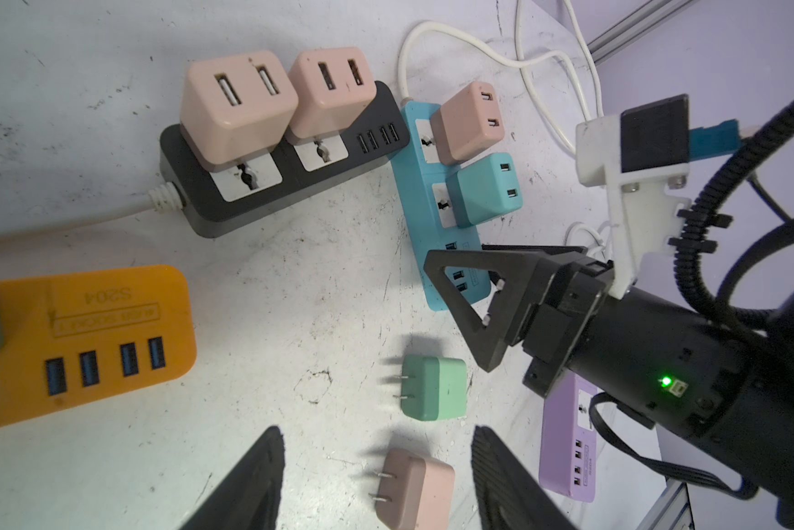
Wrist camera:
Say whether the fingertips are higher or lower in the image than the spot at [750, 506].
Higher
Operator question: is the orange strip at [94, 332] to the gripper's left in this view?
Yes
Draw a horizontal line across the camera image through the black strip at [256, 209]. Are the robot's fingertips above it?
No
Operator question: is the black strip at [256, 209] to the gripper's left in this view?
Yes
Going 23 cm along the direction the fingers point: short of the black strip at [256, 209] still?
No
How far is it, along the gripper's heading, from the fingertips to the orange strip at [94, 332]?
Approx. 4.1 cm
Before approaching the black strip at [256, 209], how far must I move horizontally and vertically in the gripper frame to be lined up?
Left: 6.8 cm; up: 3.9 cm
